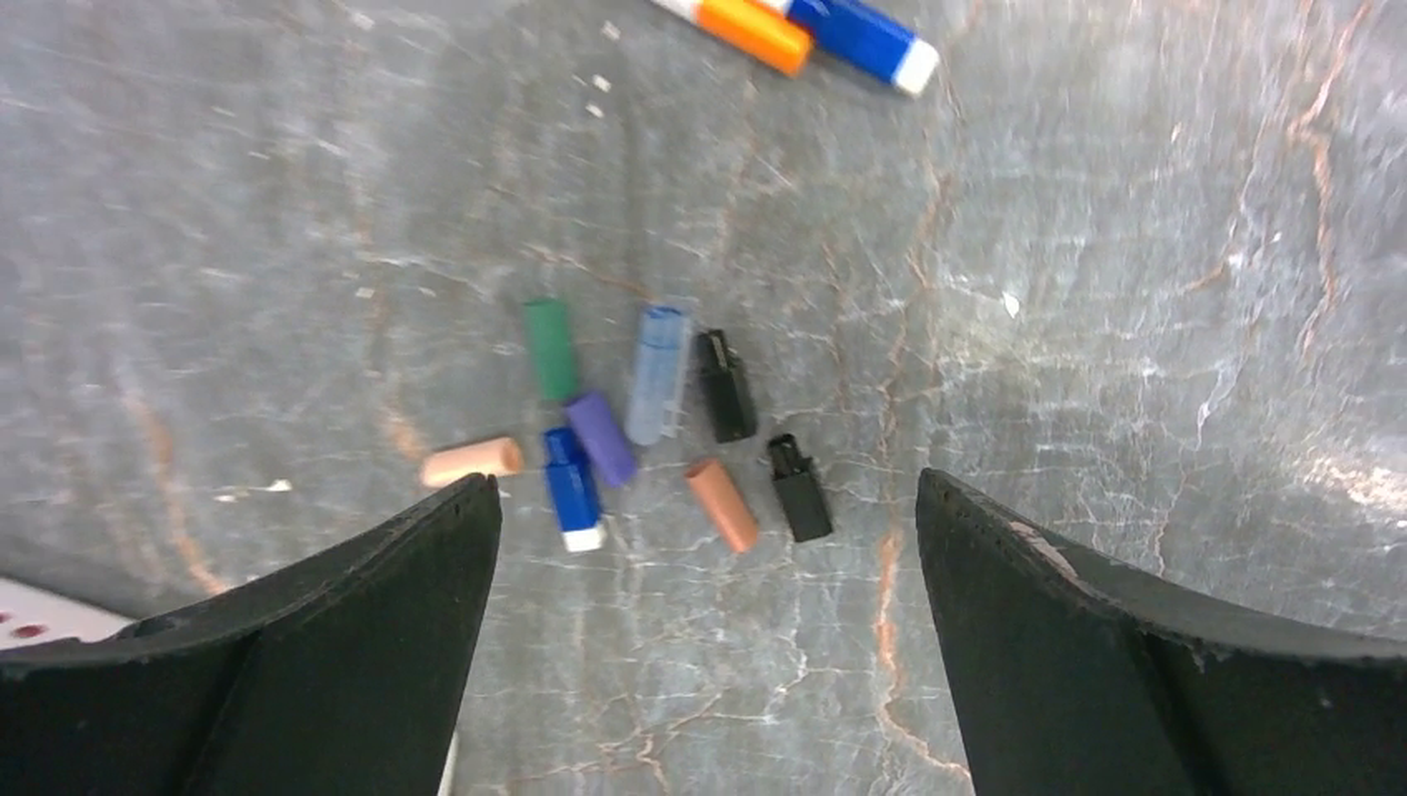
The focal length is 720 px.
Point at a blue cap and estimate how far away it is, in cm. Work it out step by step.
Pixel: (569, 471)
Opposite edges: (554, 428), (589, 547)
Size in pixels = sqrt((589 - 554)**2 + (547 - 428)**2) = 124 px
Physical size ~ 4.2 cm
Depth = focal length * physical size / size in pixels = 720 * 4.2 / 124 = 24.4 cm
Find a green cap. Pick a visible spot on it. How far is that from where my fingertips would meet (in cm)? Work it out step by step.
Where the fingertips would meet: at (705, 490), depth ~ 14.9 cm
Green cap: at (545, 310), depth ~ 21.6 cm
Ahead = object depth - fingertip depth = 21.6 - 14.9 = 6.7 cm
Right of the fingertips ~ -4.9 cm
Down from the fingertips ~ -4.5 cm
Total distance = sqrt(ahead**2 + right**2 + down**2) = sqrt(6.7**2 + (-4.9)**2 + (-4.5)**2) = 9.4 cm
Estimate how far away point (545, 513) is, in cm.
24.8
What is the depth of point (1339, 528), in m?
0.212
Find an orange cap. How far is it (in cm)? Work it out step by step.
Pixel: (705, 476)
Opposite edges: (697, 461), (749, 548)
Size in pixels = sqrt((749 - 697)**2 + (548 - 461)**2) = 101 px
Physical size ~ 3.3 cm
Depth = focal length * physical size / size in pixels = 720 * 3.3 / 101 = 23.5 cm
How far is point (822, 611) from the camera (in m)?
0.245
